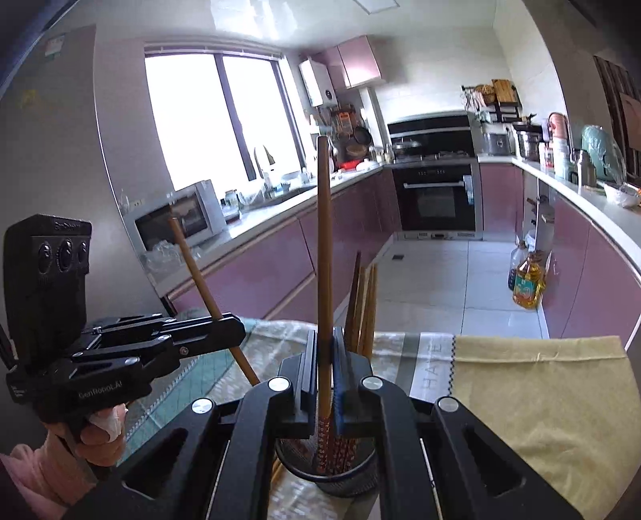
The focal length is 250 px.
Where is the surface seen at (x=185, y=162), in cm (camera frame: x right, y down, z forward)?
(-85.8, -72.1, 125.6)

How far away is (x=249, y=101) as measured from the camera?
162.3cm

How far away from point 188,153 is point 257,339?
143.8 centimetres

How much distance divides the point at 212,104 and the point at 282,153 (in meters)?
0.834

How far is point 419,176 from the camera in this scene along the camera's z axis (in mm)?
1975

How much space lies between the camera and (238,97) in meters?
1.522

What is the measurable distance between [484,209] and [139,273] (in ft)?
7.856

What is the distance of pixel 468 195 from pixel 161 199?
2.211m

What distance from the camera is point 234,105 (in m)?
1.483

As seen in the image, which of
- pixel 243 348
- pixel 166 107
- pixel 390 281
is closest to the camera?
pixel 243 348

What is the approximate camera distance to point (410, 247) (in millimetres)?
2216

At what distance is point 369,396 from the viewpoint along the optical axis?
0.073 meters

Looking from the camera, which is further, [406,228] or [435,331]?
[406,228]

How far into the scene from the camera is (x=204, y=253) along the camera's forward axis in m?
0.765

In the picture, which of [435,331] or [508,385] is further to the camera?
[435,331]

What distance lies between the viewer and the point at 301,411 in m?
0.067

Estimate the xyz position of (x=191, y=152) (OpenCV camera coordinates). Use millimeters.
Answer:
(-842, -808, 1280)
